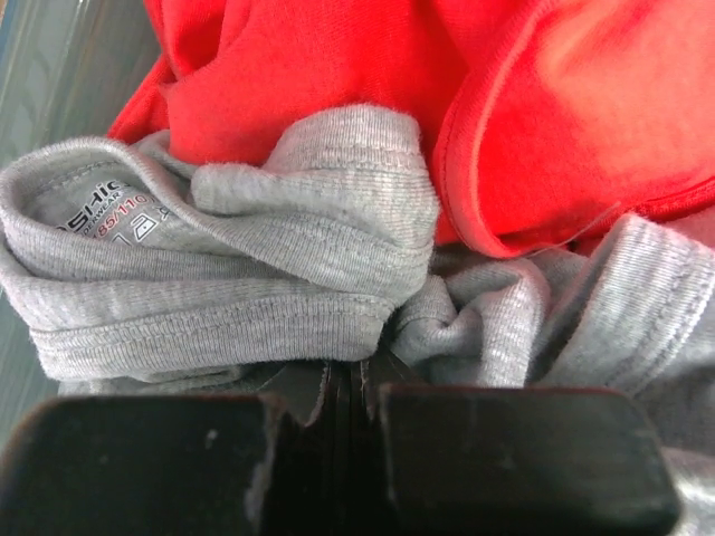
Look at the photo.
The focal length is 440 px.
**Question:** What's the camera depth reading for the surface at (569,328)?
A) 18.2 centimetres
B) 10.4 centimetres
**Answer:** B

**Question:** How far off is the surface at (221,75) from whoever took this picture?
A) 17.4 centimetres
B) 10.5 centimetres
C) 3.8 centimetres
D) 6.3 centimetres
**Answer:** B

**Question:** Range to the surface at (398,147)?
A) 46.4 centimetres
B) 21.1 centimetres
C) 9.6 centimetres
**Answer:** C

